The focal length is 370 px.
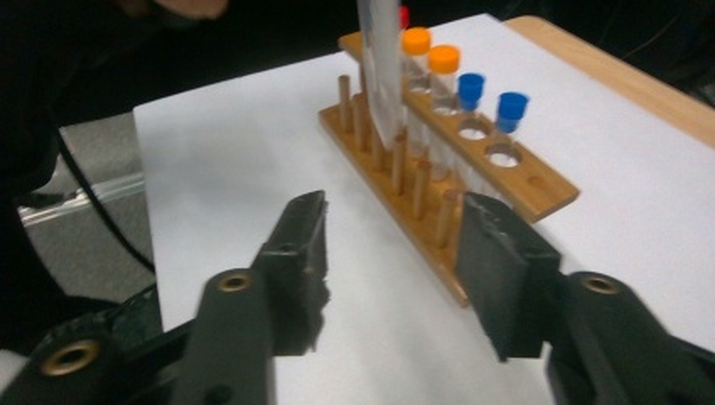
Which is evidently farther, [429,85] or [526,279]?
[429,85]

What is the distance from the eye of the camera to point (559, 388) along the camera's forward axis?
66mm

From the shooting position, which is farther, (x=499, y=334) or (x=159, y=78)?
(x=159, y=78)

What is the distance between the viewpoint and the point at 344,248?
290 mm

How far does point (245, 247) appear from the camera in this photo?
29.5cm

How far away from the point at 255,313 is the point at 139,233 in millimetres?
1244

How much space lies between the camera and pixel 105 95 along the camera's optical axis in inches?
47.90

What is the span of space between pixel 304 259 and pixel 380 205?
9.55 inches

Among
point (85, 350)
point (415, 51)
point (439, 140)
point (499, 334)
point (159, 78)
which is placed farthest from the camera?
point (159, 78)

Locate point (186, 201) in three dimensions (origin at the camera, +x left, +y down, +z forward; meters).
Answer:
(0.153, -0.001, 0.329)

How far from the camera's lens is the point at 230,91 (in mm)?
439

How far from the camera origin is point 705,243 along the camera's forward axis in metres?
0.280

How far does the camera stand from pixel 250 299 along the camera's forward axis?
0.067 meters

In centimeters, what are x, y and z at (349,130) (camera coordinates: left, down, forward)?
(0.6, -7.0, 35.4)

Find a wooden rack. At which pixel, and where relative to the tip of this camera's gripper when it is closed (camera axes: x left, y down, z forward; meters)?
(493,161), offset (-0.078, -0.035, 0.119)

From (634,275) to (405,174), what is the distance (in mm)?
187

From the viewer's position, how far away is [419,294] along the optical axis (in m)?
0.263

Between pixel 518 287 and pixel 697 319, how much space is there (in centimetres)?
26.7
